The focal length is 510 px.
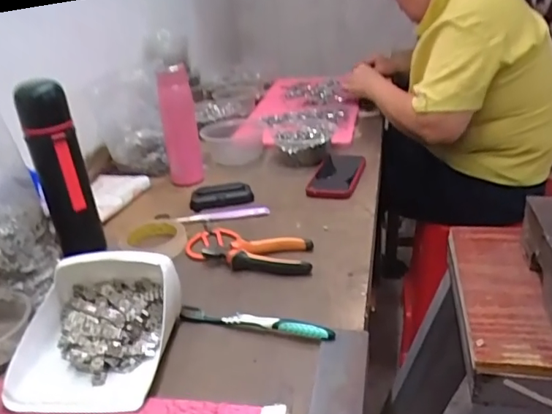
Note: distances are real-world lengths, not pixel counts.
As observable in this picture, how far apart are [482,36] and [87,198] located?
87.9 centimetres

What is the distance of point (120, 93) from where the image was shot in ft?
3.337

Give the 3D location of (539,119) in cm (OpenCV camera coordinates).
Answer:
(56.4, -18.7, 110.1)

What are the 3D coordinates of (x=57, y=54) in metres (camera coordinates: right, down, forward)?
(-0.565, -0.394, 1.314)

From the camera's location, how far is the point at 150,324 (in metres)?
0.562

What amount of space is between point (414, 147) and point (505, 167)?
0.220 m

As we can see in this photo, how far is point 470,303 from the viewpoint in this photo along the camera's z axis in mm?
643

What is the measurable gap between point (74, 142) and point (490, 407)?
24.32 inches

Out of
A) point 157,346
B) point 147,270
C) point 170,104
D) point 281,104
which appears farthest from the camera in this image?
point 281,104

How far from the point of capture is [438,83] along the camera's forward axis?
1075 millimetres

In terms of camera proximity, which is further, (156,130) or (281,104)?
(281,104)

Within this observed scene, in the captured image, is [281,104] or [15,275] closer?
[15,275]

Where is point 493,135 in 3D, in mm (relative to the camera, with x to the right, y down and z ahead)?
(472, -154, 1111)

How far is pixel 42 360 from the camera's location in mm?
545

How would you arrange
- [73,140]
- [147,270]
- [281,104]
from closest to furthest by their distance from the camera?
[147,270] < [73,140] < [281,104]

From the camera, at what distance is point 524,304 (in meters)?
0.634

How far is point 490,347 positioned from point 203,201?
1.660 feet

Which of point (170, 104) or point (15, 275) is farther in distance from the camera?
point (170, 104)

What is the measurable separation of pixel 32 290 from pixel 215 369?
26.9 centimetres

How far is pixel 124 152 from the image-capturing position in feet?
3.313

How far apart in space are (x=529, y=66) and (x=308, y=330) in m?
0.810

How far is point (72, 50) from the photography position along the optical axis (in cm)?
130.9

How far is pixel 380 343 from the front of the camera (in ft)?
5.225
